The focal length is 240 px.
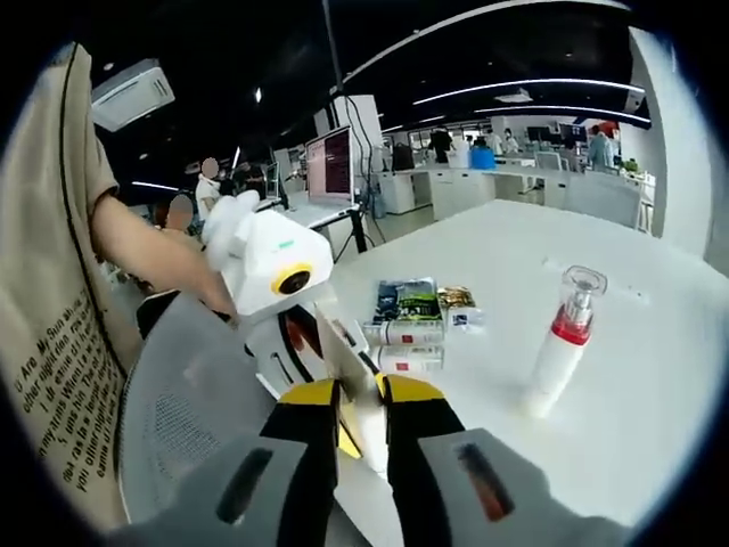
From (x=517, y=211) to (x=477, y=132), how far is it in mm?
4940

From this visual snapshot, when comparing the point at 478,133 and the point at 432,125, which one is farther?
the point at 432,125

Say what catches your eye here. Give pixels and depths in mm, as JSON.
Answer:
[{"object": "pale tube", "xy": [362, 422], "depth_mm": 108}]

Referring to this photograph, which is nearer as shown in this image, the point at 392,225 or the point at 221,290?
the point at 221,290

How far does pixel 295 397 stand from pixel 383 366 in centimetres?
22.4

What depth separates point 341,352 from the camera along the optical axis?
0.343 feet

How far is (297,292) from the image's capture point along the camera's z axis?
0.163 metres

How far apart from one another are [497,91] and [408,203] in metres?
3.422

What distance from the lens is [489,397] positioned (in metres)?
0.223

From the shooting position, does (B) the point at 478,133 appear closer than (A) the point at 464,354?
No

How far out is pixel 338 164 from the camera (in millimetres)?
666

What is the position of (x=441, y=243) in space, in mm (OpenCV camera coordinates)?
(223, -83, 655)

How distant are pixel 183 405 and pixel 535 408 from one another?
37.3cm

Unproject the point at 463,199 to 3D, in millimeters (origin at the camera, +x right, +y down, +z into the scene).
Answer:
(1183, -856, 2576)

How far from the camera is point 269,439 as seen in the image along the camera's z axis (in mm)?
59

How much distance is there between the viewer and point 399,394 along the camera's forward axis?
89 millimetres

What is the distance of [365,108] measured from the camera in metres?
4.005

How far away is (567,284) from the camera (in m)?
0.136
